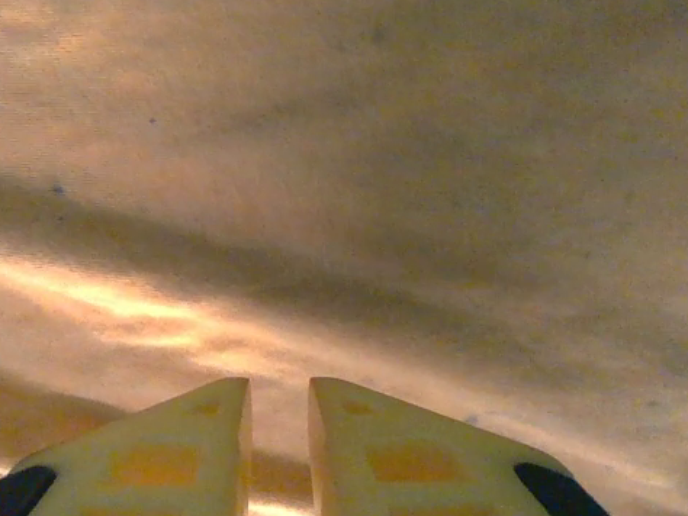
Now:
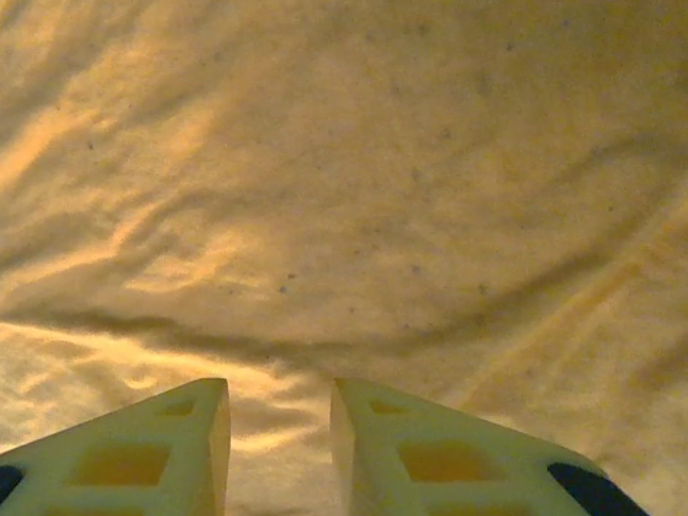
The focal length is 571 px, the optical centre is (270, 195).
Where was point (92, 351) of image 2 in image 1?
hidden
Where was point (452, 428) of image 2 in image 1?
on the gripper
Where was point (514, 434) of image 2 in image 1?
on the gripper
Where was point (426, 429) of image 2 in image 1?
on the gripper
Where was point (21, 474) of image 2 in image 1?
on the gripper
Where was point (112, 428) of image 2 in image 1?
on the gripper
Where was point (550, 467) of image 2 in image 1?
on the gripper
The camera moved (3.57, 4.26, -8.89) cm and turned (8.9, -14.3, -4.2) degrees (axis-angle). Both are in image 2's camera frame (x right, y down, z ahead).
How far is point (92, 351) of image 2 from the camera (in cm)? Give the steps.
Match in image 1: hidden, so can't triangulate
Estimated depth: about 26.1 cm
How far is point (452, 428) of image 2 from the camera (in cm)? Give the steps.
Match in image 1: it moves with the camera, so can't triangulate
Estimated depth: about 7.2 cm
